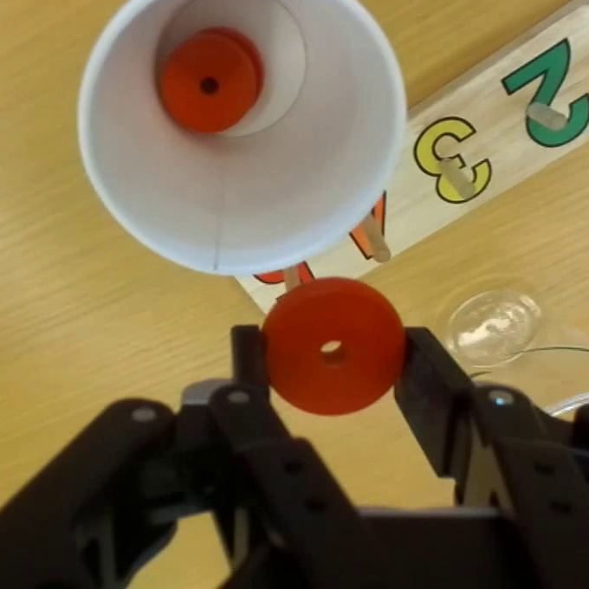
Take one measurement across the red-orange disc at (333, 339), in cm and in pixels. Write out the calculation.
Real size ≈ 3.5 cm
Edges: (326, 278), (343, 414)
Size in the image = √((343 - 326)² + (414 - 278)²) = 137 px
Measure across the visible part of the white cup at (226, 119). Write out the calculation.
Real size ≈ 8.9 cm
Edges: (79, 119), (405, 119)
Size in the image = 405 - 79 = 326 px
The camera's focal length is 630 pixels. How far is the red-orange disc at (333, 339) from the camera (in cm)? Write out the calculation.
Depth = focal length · real size / size in the image = 630 · 3.5 / 137 = 16.1 cm
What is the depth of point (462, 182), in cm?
28.2
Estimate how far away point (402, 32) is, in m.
0.263
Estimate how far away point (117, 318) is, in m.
0.334
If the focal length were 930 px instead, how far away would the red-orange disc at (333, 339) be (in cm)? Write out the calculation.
Depth = focal length · real size / size in the image = 930 · 3.5 / 137 = 23.8 cm
